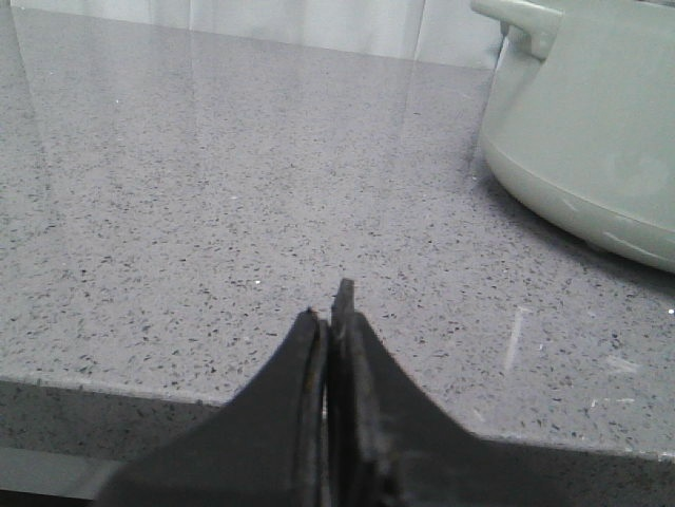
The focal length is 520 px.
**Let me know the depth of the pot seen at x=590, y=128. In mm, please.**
266

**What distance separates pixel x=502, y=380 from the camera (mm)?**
204

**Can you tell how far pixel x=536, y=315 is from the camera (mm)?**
244

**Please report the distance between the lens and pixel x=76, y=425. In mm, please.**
184

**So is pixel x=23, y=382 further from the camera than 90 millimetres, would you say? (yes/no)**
yes

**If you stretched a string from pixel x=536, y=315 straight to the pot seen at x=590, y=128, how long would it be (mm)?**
101

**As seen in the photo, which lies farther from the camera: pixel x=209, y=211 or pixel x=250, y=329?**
pixel x=209, y=211

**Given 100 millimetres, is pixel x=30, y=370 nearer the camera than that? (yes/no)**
no

